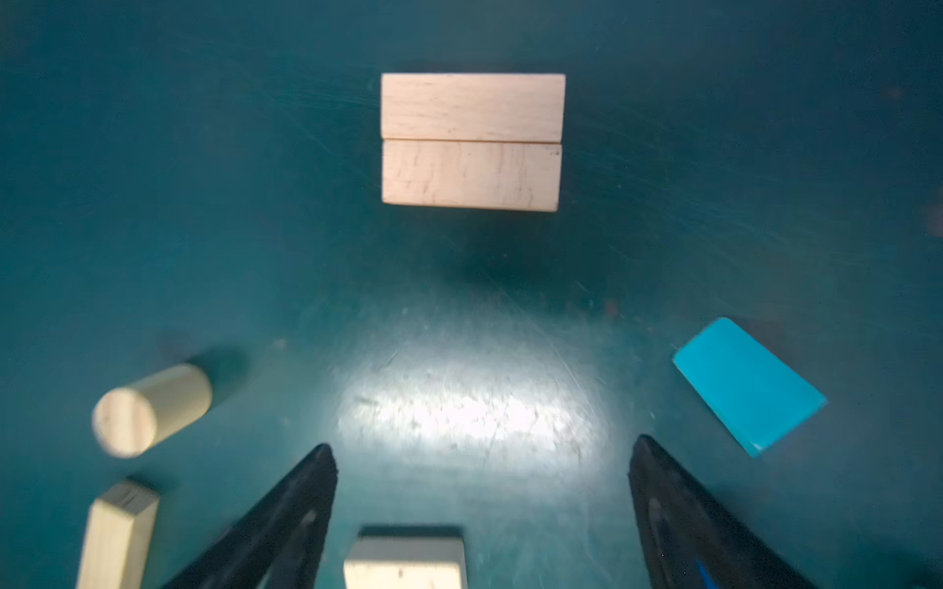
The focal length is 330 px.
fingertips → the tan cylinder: 15.7 cm
